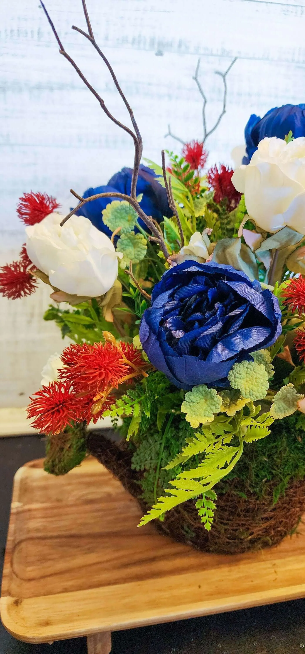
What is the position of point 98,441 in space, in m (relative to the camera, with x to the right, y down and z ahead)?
(-0.06, 0.13, 0.47)

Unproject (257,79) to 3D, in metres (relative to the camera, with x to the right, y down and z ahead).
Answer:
(0.19, -0.44, 0.74)

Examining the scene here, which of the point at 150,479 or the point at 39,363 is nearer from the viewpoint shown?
the point at 150,479

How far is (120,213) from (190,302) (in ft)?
0.42

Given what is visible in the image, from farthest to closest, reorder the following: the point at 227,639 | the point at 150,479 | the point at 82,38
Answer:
the point at 82,38
the point at 227,639
the point at 150,479

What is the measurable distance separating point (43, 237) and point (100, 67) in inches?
20.7

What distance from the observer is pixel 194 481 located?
30 centimetres

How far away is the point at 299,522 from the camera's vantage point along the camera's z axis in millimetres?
517

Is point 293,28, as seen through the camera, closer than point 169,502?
No

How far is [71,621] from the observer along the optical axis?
408 mm

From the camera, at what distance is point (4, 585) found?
45 cm

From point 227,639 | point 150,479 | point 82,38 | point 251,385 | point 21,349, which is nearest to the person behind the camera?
point 251,385

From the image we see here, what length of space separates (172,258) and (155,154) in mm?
521

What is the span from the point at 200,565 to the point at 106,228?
38 cm

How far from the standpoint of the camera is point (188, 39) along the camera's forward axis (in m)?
0.70

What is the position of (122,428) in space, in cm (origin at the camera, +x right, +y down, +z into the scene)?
(-3, 11, 44)

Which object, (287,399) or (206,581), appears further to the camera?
(206,581)

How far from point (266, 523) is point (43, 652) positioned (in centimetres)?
31

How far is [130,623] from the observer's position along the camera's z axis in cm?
41

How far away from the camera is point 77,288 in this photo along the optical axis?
1.01 feet

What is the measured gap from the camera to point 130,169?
0.39 meters

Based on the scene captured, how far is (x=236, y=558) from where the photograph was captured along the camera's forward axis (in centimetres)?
47

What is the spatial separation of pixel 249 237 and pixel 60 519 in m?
0.44
